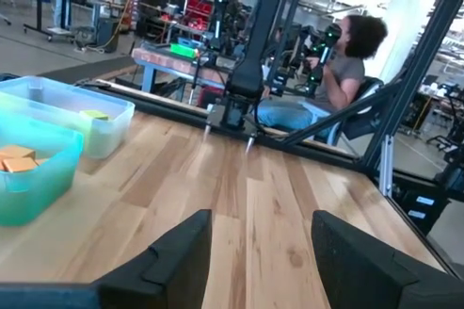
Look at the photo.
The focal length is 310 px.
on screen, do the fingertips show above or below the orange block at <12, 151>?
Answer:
Below.
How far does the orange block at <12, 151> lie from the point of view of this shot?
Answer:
14.3 in.
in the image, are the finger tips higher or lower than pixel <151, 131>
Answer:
Lower.
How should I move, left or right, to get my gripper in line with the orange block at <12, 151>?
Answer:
Left.
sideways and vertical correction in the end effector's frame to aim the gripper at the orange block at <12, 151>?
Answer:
11.2 in to the left, then 1.8 in down.
